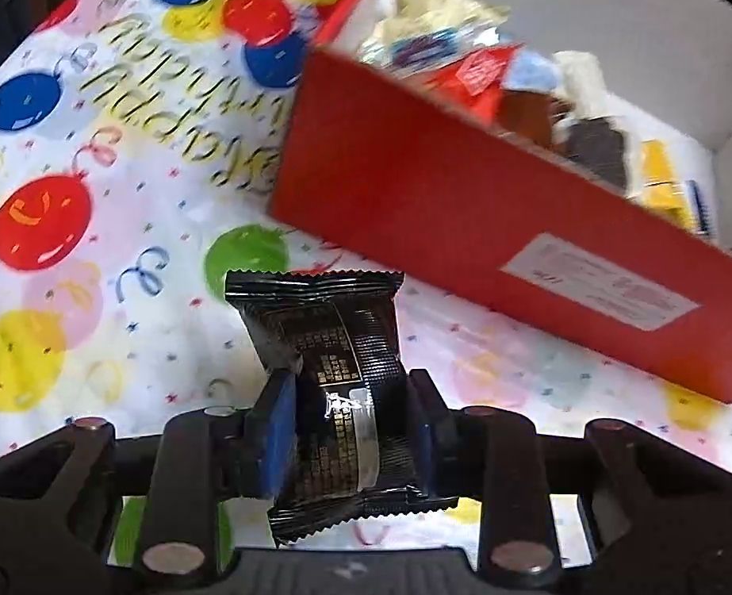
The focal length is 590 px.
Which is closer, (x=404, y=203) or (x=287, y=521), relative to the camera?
(x=287, y=521)

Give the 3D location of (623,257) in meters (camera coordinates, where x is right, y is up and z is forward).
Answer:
(0.098, 0.014, 0.210)

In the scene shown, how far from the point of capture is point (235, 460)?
9.9cm

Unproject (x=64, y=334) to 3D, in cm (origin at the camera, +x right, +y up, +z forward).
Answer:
(-12.2, -1.7, 22.0)

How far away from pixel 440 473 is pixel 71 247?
7.83 inches

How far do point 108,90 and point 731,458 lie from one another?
39.5cm

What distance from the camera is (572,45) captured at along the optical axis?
359mm

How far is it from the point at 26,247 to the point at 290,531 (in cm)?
17.3

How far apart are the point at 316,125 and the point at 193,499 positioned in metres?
0.155

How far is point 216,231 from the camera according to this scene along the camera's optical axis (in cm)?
25.8

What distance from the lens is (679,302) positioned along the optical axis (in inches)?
8.84

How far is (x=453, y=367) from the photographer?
261 mm

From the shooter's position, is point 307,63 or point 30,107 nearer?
point 307,63

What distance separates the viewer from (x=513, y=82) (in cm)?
32.0

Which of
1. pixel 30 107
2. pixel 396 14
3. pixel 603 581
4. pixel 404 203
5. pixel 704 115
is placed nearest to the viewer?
pixel 603 581

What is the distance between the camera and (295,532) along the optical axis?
14.6 cm

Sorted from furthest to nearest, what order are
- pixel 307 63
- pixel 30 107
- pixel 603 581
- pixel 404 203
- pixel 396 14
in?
1. pixel 396 14
2. pixel 30 107
3. pixel 404 203
4. pixel 307 63
5. pixel 603 581

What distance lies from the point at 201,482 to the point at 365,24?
0.241 meters

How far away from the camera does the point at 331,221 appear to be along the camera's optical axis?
25.3cm

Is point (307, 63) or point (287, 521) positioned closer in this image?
point (287, 521)

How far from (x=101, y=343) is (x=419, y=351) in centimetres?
13.5

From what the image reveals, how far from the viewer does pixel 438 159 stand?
0.196m

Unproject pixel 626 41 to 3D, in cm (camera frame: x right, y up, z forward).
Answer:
(17.6, 16.6, 34.2)
